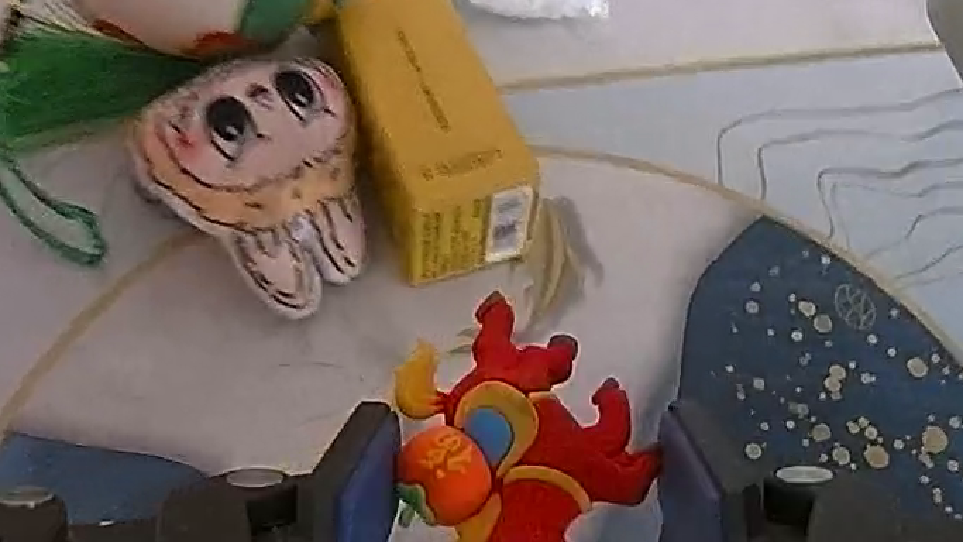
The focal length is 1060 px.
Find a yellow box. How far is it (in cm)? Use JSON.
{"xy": [437, 140], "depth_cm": 23.4}
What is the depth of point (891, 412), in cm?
23.7
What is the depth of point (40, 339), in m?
0.223
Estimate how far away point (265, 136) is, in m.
0.223
